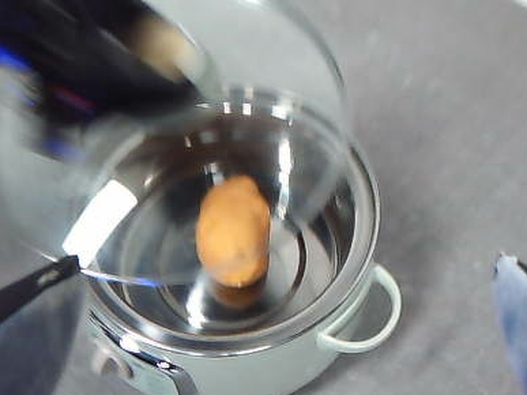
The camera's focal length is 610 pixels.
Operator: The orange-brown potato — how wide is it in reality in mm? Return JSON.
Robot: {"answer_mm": 59}
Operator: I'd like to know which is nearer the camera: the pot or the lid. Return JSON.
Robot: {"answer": "pot"}
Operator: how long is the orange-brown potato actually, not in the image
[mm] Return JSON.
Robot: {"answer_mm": 91}
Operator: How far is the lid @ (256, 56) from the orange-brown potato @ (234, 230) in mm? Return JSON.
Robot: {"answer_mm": 323}
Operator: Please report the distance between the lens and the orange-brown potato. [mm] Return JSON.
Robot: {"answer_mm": 491}
